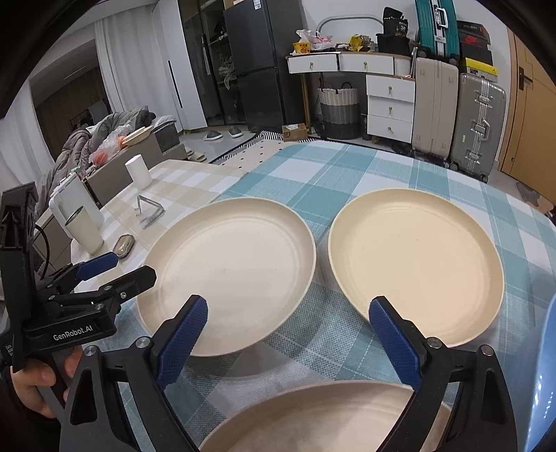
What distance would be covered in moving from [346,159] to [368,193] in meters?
0.153

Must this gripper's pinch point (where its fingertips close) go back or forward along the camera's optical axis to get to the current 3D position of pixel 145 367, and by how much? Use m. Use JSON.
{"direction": "back", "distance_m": 0.081}

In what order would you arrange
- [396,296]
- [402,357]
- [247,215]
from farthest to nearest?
[247,215] → [396,296] → [402,357]

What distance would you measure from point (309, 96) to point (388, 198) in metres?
2.061

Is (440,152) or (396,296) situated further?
(440,152)

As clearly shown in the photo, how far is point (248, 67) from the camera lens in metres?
1.640

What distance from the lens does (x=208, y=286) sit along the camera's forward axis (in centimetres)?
21.5

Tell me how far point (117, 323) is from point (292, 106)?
87.07 inches

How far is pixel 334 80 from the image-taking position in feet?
5.116

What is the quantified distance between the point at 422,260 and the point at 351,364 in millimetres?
133

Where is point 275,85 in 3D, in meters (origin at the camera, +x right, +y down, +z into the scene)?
(-0.127, -1.485, 1.665)

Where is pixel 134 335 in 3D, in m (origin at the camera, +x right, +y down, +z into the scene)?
(-0.184, 0.115, 0.185)

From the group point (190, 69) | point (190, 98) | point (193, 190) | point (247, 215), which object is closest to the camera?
point (247, 215)

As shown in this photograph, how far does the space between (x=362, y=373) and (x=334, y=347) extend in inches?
1.32

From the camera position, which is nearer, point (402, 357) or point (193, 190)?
point (402, 357)

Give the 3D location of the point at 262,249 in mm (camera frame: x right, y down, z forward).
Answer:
(-30, 12, 242)

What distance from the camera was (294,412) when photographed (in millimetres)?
120

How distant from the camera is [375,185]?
30.4 cm

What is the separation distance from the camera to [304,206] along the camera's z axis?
28.8cm

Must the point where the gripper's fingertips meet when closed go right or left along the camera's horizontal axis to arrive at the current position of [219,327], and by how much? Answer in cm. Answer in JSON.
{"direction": "left", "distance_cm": 6.6}

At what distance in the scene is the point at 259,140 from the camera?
1946 mm

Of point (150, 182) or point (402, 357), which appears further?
point (150, 182)

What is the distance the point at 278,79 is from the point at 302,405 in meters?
2.208

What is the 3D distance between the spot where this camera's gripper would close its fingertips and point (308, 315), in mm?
60

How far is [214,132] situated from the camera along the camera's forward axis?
2399 mm

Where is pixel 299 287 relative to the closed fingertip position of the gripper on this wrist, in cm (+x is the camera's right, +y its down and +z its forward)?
(0.9, 0.8, 6.6)

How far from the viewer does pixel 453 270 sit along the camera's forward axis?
0.180 m
